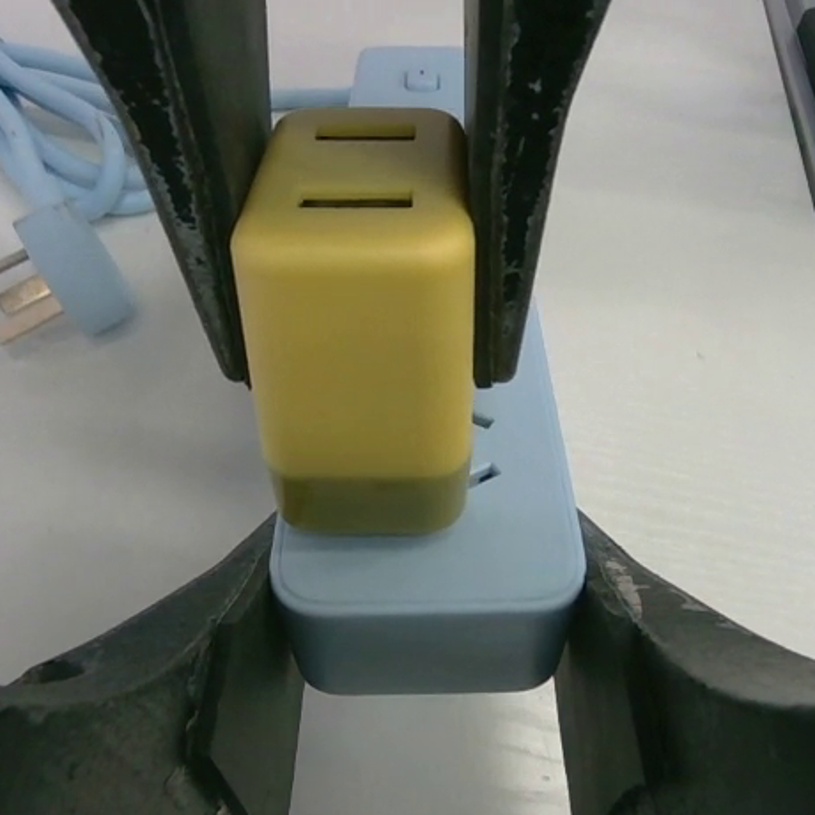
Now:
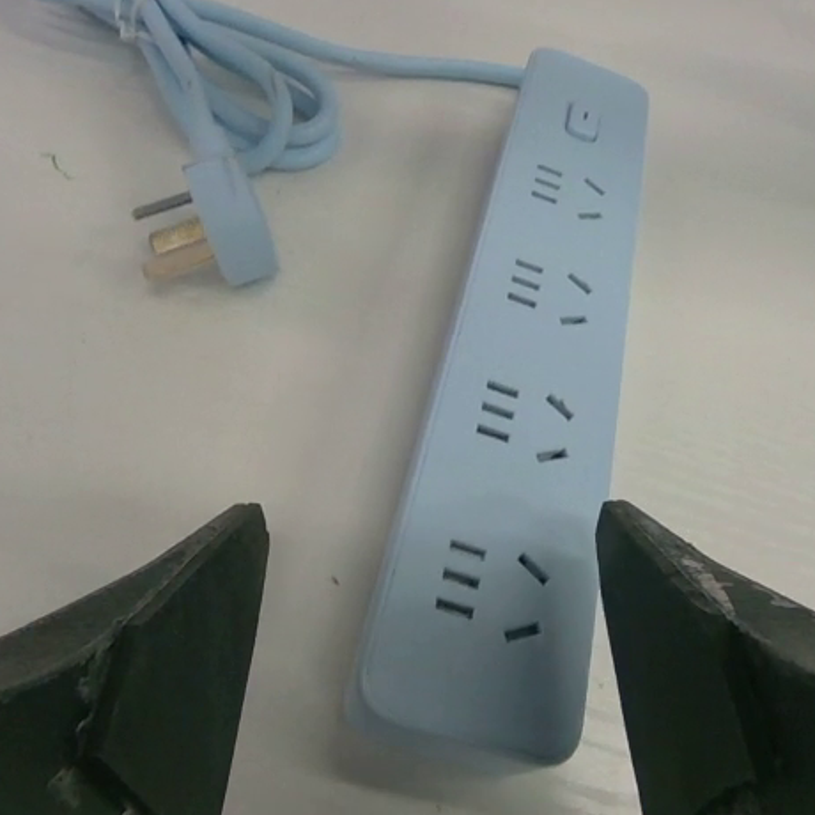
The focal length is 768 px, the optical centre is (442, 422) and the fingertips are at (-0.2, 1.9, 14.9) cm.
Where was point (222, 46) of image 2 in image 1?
[45, 93]
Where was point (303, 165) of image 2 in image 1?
[141, 209]
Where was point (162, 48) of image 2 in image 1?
out of view
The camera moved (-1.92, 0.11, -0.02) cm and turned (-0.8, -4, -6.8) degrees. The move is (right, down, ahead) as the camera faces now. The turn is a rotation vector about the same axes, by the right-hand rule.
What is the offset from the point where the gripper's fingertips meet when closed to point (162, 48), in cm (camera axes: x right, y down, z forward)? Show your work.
Match in image 1: out of view, so can't triangulate
Estimated depth ~ 25.8 cm
Right of the camera ~ -9.5 cm
Down from the camera ~ -12.7 cm
Offset = (right, down, depth) - fingertips = (-9.5, -12.7, 25.8) - (-0.2, 1.9, 14.9) = (-9.3, -14.6, 10.9) cm
Between the fingers? no
